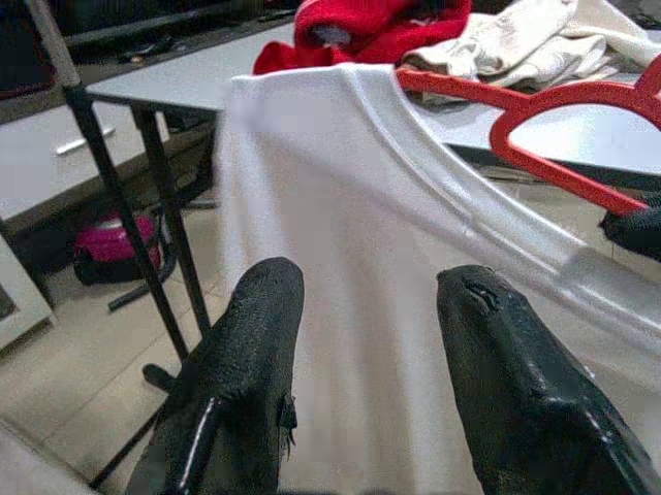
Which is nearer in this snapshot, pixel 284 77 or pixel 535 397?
pixel 535 397

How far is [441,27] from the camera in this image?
0.56 meters

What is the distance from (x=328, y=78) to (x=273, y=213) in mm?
107

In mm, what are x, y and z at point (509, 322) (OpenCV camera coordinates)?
(29, 12, 70)

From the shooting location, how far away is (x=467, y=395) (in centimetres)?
8.0

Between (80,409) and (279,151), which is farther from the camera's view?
(80,409)

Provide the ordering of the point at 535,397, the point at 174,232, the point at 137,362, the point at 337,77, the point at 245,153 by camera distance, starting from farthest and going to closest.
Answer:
the point at 137,362
the point at 174,232
the point at 245,153
the point at 337,77
the point at 535,397

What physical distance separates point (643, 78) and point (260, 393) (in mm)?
168

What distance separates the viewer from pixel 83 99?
0.57 metres

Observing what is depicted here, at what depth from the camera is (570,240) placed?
183mm

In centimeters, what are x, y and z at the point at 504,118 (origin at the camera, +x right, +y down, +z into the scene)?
(6.9, -5.3, 17.1)

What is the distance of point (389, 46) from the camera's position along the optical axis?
0.56 meters

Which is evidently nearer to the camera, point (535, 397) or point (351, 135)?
point (535, 397)

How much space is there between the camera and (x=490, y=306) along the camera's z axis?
7.5cm

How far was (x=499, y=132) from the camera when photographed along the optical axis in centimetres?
17.4

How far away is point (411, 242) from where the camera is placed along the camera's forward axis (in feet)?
0.75

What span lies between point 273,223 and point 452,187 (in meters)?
0.14

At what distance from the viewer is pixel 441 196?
7.79 inches

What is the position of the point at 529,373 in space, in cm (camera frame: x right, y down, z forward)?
(2.8, 1.8, 6.1)

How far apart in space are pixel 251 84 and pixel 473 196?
140 millimetres

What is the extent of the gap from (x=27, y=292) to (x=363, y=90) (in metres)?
1.20

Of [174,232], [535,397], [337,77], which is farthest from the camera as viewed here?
[174,232]

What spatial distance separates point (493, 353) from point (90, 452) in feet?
3.56
